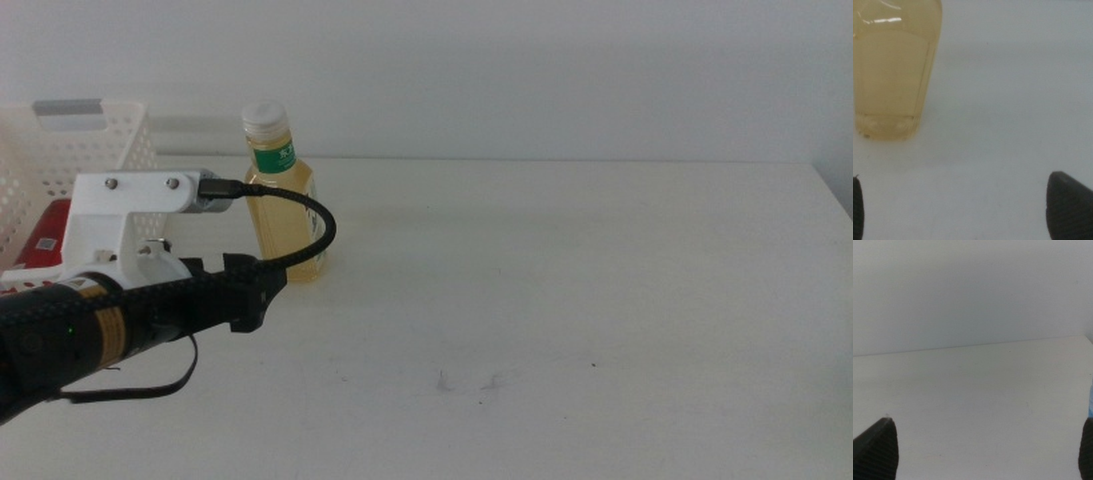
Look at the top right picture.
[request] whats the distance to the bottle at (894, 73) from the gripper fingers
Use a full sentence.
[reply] The Euclidean distance from the gripper fingertips to the bottle at (894, 73) is 11.6 cm.
